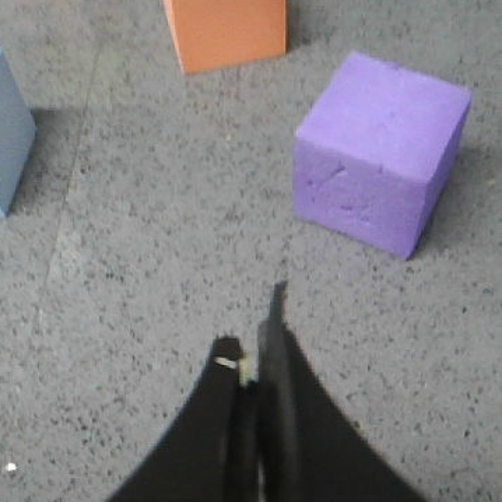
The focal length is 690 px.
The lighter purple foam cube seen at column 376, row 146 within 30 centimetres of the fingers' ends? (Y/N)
Y
